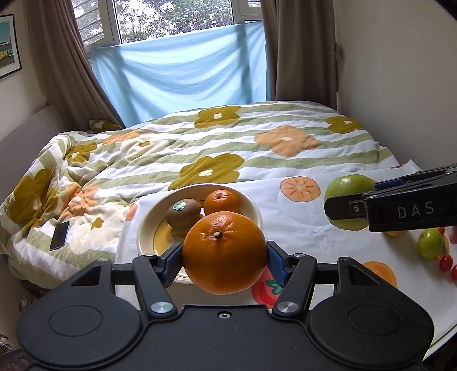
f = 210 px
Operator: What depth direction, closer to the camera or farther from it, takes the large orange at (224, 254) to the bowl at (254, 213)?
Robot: farther
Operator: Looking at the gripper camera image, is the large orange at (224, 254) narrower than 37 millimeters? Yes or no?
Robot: no
